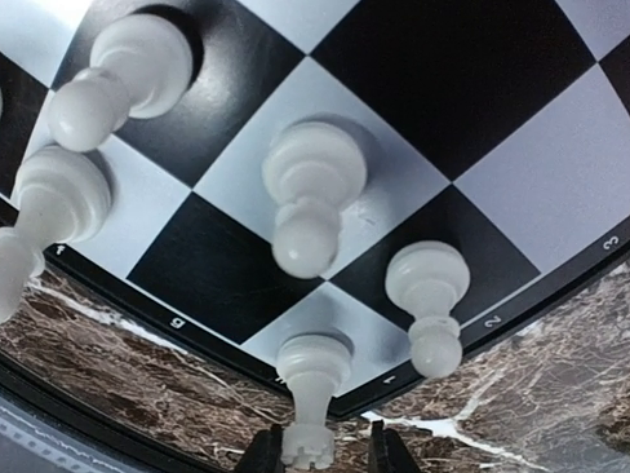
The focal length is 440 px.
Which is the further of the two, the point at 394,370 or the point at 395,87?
the point at 394,370

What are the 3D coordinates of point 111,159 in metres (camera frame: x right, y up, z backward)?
(-0.036, 0.013, -0.072)

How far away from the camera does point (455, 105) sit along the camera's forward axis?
6.2 cm

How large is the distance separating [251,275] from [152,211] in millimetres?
23

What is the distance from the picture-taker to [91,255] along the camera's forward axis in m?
0.088

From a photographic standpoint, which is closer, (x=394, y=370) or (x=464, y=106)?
(x=464, y=106)

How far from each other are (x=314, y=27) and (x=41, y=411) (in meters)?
0.235

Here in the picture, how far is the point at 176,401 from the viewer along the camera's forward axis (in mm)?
160

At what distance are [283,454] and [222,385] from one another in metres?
0.069

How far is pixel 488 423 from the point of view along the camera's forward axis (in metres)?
0.158

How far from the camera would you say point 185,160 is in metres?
0.072

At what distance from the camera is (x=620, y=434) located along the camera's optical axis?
17.1 centimetres

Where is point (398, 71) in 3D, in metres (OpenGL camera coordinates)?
(0.012, 0.024, -0.060)

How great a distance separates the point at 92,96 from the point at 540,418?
186 millimetres

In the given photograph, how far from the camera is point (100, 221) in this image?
75 mm

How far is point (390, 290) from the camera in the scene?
81 mm

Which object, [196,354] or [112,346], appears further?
[112,346]

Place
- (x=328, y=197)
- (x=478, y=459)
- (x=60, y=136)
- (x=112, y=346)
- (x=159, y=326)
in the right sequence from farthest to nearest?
(x=478, y=459) > (x=112, y=346) > (x=159, y=326) > (x=328, y=197) > (x=60, y=136)

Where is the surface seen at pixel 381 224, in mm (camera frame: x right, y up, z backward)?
(12, 2, -77)

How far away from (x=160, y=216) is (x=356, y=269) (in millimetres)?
39

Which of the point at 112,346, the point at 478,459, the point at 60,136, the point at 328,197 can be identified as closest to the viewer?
the point at 60,136

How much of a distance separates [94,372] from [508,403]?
0.521ft

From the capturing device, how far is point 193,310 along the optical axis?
97 mm
